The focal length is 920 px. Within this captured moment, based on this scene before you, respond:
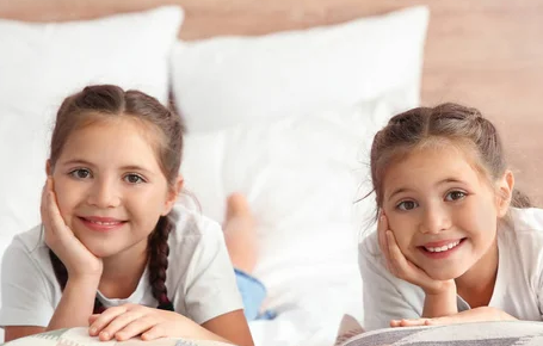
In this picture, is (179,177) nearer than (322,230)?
Yes

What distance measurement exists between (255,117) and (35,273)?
1115 mm

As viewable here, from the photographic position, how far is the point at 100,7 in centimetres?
276

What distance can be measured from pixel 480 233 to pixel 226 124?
132cm

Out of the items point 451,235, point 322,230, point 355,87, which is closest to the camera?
point 451,235

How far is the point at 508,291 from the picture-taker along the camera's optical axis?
4.71ft

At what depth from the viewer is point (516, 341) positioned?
100cm

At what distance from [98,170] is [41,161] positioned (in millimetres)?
904

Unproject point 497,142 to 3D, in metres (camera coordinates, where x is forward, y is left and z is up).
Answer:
(1.41, -0.35, 0.05)

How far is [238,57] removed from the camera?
103 inches

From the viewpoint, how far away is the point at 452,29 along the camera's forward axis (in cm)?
278

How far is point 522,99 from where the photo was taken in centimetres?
279

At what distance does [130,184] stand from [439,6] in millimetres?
1614

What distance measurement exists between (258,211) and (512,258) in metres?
0.87

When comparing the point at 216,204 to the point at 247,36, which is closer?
the point at 216,204

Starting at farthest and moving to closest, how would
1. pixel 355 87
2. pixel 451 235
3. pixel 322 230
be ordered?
1. pixel 355 87
2. pixel 322 230
3. pixel 451 235

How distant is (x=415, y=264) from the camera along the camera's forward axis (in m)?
1.35

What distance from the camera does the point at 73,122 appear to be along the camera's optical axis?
145cm

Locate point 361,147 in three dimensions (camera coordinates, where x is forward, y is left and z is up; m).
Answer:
(2.28, -0.22, 0.06)

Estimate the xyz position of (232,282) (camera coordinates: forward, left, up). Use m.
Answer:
(1.55, 0.07, -0.18)

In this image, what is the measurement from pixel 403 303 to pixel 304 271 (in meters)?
0.58

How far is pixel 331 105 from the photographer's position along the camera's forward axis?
2524 mm

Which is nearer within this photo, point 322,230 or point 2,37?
point 322,230
